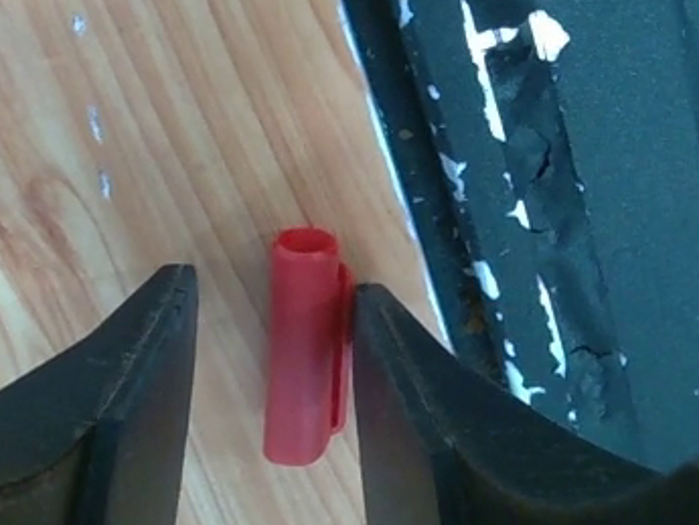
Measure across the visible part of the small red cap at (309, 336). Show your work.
True size ≈ 4.3 cm
Opposite edges: (305, 466), (313, 229)
Size in the image = √((313 - 305)² + (466 - 229)²) = 237 px
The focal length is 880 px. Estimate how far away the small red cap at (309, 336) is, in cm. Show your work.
Depth = focal length × true size / size in the image = 880 × 4.3 / 237 = 16.0 cm
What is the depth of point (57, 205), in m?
0.148
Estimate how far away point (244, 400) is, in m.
0.161
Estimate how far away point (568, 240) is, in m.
0.147
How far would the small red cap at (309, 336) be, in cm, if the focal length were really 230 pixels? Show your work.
Depth = focal length × true size / size in the image = 230 × 4.3 / 237 = 4.2 cm
